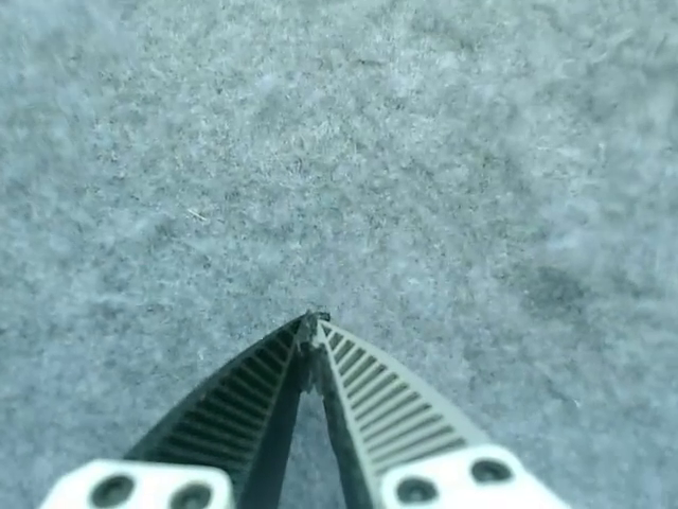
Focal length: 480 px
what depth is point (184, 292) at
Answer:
Approx. 5.6in.
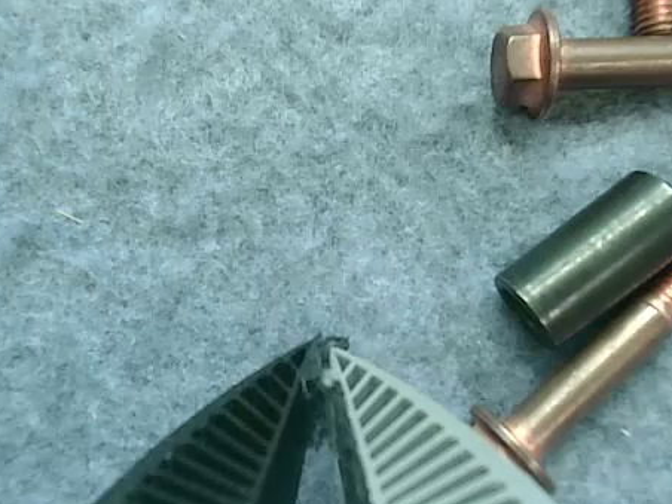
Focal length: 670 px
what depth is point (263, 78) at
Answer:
Approx. 5.6in.
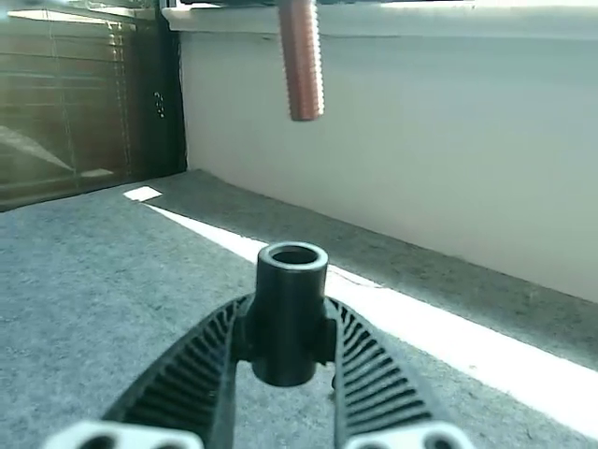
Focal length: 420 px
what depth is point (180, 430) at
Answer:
Approx. 3.0in.
